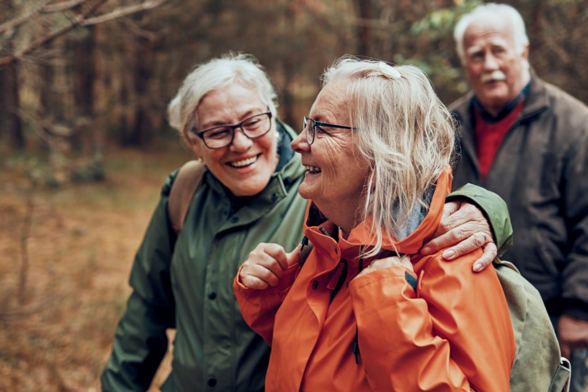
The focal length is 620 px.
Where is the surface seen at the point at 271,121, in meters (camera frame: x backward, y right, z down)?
(-2.37, -0.09, -0.28)

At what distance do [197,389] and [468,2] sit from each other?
5.27 m

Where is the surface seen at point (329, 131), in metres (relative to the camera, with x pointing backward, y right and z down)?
(-1.62, 0.09, -0.17)

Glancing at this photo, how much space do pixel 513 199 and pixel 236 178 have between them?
1.47 meters

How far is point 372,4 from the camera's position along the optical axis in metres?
10.7

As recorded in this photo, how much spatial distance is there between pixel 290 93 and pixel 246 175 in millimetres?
18155

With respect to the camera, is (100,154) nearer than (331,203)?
No

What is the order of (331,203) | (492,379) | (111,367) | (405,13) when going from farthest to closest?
(405,13) → (111,367) → (331,203) → (492,379)

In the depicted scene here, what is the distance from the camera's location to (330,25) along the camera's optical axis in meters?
16.9

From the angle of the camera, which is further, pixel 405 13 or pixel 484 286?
pixel 405 13

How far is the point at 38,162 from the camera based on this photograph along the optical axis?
858 centimetres

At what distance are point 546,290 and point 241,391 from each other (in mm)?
1623

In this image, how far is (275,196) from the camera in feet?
7.50

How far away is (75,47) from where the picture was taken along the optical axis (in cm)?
1359

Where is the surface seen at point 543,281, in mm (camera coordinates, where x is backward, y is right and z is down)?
(-2926, 1195, 407)

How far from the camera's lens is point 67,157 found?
518 inches

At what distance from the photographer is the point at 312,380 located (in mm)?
1583

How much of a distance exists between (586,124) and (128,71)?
14311 mm

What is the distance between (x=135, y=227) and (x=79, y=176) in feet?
10.7

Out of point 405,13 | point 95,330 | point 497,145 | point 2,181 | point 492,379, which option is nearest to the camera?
point 492,379

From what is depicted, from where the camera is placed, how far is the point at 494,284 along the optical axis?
153cm

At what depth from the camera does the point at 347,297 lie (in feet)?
5.31
